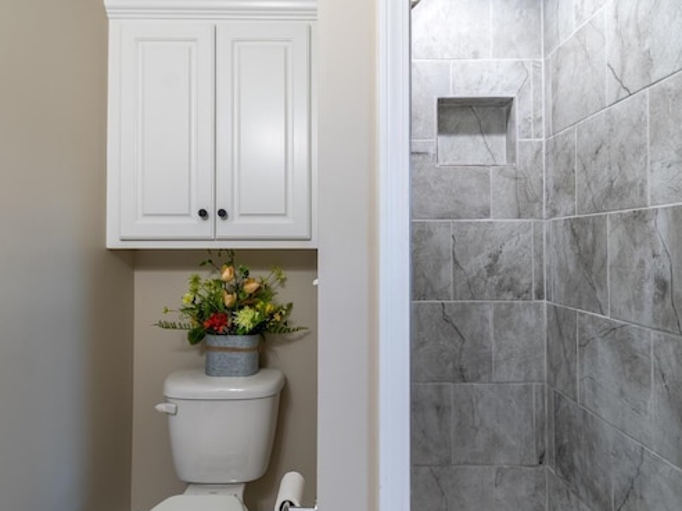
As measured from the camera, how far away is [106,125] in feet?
4.83

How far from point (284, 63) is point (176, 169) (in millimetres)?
550

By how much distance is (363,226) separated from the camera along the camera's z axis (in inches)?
25.8

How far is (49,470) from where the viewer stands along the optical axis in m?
1.14

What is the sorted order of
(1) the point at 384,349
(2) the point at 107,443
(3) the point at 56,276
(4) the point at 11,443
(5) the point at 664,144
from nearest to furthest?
1. (1) the point at 384,349
2. (5) the point at 664,144
3. (4) the point at 11,443
4. (3) the point at 56,276
5. (2) the point at 107,443

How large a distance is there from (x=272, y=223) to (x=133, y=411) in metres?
0.99

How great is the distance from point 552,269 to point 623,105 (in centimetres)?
36

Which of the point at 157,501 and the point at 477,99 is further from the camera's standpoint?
the point at 157,501

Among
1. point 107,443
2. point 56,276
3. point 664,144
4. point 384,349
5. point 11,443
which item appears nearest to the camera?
point 384,349

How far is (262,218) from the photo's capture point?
1509mm

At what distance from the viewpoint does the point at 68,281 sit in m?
1.26

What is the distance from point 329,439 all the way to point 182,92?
1.33m

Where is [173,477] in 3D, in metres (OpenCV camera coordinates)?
(-0.69, 0.91, 1.66)

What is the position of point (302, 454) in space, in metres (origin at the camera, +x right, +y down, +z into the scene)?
(-0.16, 0.82, 1.70)

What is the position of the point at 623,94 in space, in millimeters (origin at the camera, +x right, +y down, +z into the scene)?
(580, -332, 907)

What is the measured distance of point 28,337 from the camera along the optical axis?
1073 mm

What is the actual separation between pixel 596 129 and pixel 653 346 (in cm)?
46

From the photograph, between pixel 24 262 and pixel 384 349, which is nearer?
pixel 384 349

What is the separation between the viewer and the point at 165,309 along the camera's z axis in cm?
166

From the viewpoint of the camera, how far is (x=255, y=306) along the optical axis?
158cm

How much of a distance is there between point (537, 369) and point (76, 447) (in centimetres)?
137

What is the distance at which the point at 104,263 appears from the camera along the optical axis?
1.47m
